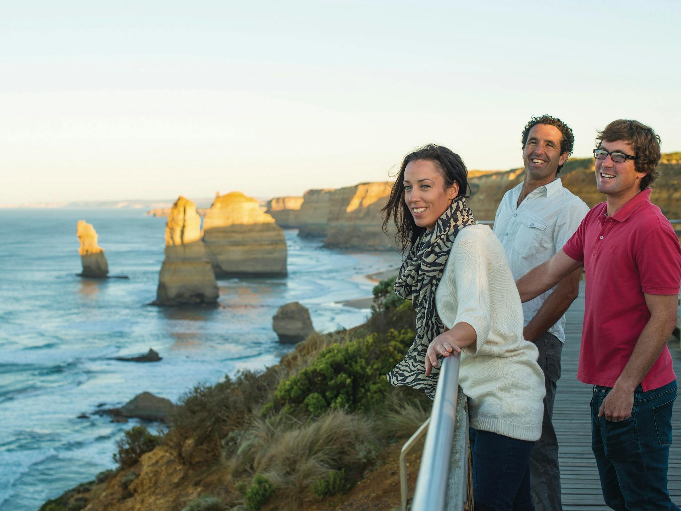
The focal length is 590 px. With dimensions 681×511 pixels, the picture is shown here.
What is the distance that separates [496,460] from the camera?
6.46 feet

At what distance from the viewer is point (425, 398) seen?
6473 millimetres

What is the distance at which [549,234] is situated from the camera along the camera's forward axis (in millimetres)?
2922

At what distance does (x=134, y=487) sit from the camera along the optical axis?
8555 mm

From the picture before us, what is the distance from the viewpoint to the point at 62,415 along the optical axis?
67.0 feet

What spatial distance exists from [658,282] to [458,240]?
2.39ft

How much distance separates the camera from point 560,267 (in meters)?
2.61

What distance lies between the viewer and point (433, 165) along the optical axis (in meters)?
2.12

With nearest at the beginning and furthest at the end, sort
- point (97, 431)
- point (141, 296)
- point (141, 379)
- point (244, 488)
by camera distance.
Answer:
point (244, 488) → point (97, 431) → point (141, 379) → point (141, 296)

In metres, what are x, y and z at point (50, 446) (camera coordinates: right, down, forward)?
(-8.61, 5.68, 17.39)

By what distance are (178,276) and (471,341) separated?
4456 centimetres

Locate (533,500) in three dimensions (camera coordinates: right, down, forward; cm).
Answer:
(90, 114, 273)

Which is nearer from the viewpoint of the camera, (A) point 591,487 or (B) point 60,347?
(A) point 591,487

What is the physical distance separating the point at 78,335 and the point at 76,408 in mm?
15717

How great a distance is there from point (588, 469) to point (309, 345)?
22.7 ft

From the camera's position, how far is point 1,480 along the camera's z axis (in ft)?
50.1

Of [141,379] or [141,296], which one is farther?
[141,296]

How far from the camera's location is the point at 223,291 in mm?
50719

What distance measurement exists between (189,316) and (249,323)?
513 centimetres

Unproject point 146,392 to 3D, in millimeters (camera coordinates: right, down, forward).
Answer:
(-6439, 4544, 19406)

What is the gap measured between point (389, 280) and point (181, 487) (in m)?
6.37

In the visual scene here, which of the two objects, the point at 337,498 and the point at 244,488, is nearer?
the point at 337,498

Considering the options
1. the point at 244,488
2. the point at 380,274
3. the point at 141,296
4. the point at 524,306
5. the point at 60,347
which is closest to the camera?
the point at 524,306
